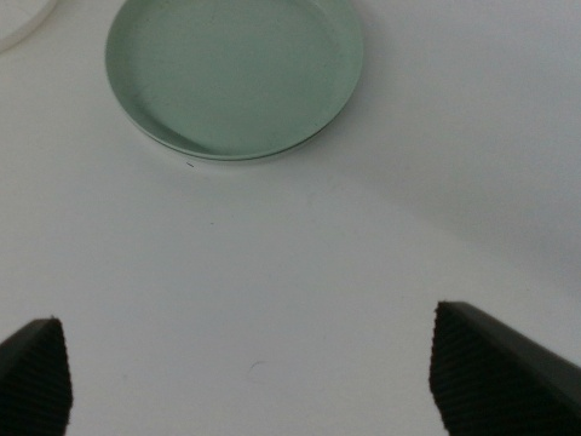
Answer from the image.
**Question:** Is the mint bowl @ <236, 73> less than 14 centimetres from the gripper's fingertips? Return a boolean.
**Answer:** False

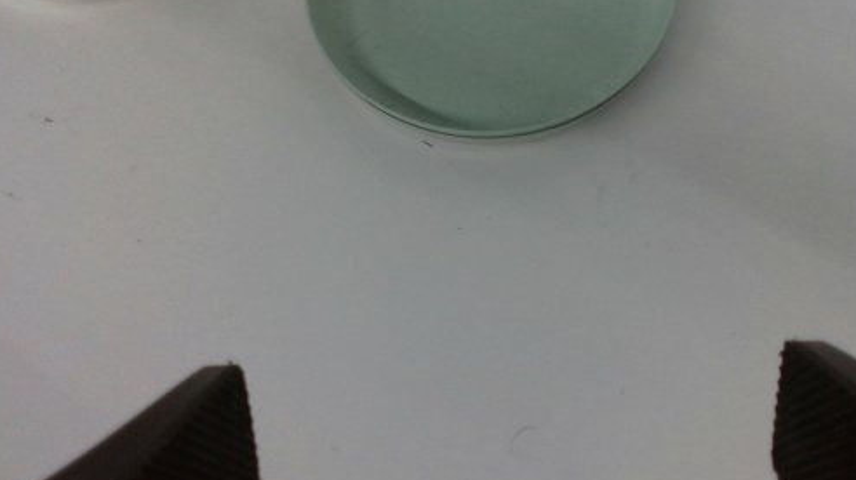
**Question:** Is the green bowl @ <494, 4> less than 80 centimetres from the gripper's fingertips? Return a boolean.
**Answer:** True

